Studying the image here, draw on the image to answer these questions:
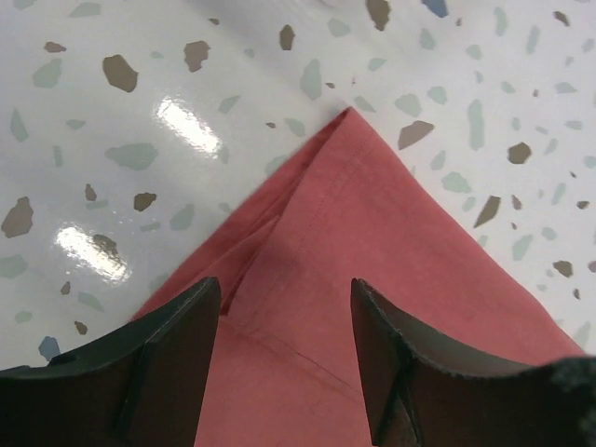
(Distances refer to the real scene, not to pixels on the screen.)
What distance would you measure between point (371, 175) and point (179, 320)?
0.476 feet

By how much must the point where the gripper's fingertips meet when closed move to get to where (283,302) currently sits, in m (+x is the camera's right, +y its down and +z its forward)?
(-0.004, 0.019, 0.060)

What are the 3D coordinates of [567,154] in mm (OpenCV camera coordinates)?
(184, -51, 251)

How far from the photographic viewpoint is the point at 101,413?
0.197ft

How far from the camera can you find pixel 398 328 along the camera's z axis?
3.66 inches

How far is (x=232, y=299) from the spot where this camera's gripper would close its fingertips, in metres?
0.060

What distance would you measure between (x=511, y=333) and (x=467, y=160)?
0.122 metres

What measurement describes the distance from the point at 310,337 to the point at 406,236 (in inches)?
3.32

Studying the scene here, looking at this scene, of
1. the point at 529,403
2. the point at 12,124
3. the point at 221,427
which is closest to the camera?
the point at 529,403

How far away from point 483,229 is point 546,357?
10.7cm

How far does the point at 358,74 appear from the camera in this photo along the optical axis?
0.210 m

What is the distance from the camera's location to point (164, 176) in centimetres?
18.9

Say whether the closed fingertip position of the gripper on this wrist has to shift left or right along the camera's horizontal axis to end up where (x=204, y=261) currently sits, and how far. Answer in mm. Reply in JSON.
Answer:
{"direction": "left", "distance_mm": 46}

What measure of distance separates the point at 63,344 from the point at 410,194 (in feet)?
0.677

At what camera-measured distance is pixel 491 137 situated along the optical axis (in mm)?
234

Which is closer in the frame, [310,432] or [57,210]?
[57,210]

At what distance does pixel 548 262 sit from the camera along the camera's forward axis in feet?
0.832

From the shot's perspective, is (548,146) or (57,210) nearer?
(57,210)

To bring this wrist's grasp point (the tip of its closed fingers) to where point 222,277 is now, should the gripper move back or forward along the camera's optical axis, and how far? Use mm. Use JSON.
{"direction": "forward", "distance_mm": 47}

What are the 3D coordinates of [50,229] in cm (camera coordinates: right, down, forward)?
(-12.5, 0.1, 17.8)

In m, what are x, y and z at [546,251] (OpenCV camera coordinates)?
(0.170, 0.018, 0.252)

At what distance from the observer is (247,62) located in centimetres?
19.5

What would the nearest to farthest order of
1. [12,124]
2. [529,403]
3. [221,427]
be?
[529,403] < [12,124] < [221,427]

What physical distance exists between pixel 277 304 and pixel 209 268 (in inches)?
1.71

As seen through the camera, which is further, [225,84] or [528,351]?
[528,351]

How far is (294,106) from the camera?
20.3cm

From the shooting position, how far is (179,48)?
0.610 ft
